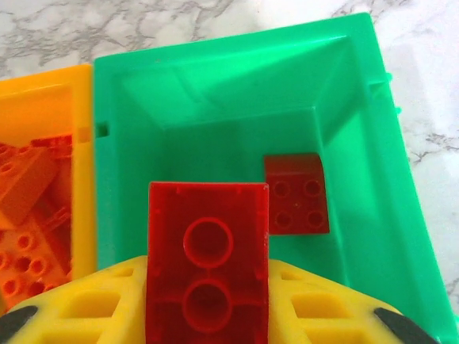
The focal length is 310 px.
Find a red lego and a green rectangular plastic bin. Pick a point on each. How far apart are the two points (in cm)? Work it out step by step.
Red lego: pixel (208, 288), depth ≈ 6.9 cm
Green rectangular plastic bin: pixel (193, 112), depth ≈ 18.6 cm
Difference across the image ≈ 5.6 cm
Depth difference = 18.6 − 6.9 = 11.7 cm
Straight-line distance = √(difference across the image² + depth difference²) = √(5.6² + 11.7²) = 13.0 cm
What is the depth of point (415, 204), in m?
0.108
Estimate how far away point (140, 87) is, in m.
0.148
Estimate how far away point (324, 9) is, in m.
0.214
